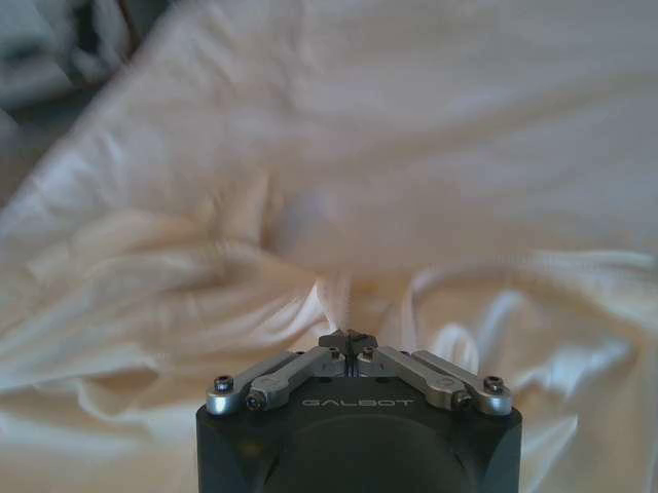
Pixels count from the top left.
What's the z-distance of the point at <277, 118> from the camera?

57.1 cm

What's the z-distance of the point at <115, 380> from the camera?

31.0 cm

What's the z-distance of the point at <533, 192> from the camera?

33.7 cm

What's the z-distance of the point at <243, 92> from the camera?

64.4 cm

